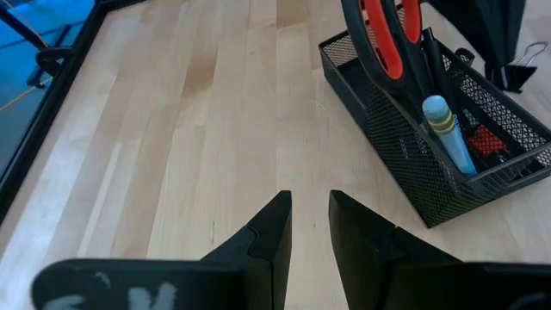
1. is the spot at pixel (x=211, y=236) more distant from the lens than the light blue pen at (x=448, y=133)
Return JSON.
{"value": true}
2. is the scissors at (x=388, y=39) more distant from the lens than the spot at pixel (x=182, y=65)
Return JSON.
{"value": false}
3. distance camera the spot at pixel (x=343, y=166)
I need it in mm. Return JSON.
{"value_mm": 274}
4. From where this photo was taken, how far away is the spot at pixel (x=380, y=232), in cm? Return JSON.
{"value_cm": 7.1}
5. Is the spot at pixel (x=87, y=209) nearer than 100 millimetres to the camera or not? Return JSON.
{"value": false}
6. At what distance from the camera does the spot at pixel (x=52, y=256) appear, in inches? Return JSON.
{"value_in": 12.1}
